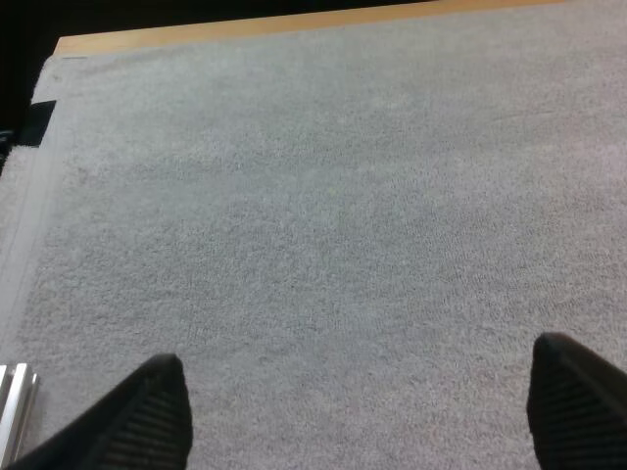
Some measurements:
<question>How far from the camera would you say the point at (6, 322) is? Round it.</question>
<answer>about 36 centimeters</answer>
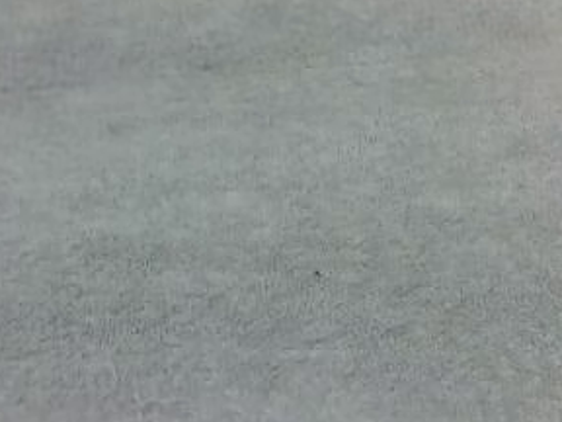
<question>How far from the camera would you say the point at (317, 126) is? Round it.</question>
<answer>about 51 centimeters</answer>
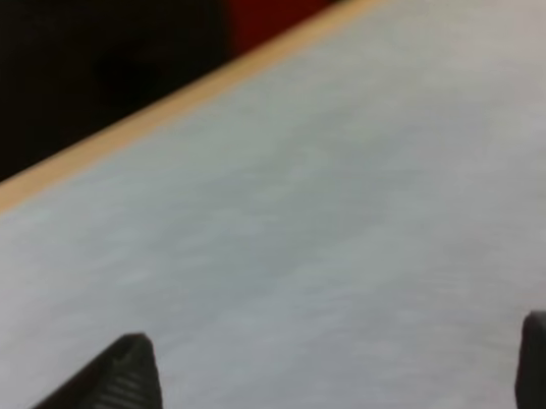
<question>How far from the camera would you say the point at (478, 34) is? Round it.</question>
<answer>about 62 centimeters</answer>
